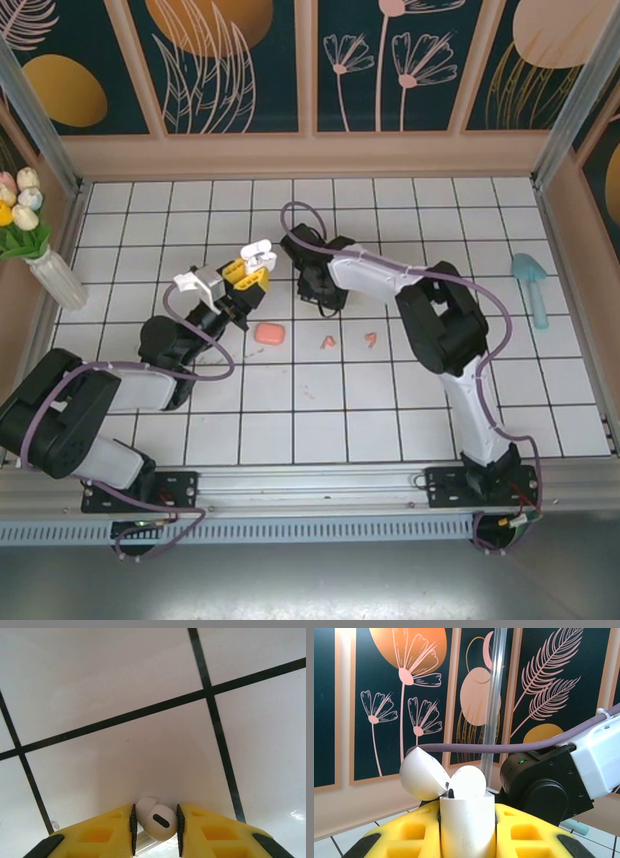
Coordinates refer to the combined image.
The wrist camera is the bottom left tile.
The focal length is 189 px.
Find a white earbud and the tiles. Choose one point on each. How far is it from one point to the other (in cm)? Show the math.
White earbud: pixel (161, 822), depth ≈ 8.4 cm
Tiles: pixel (143, 738), depth ≈ 9.0 cm
Difference across the image ≈ 3.8 cm
Depth difference = 9.0 - 8.4 = 0.6 cm
Distance = √(difference across the image² + depth difference²) = √(3.8² + 0.6²) = 3.8 cm
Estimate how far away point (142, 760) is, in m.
0.09
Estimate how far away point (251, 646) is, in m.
0.08
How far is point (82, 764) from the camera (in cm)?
9.6
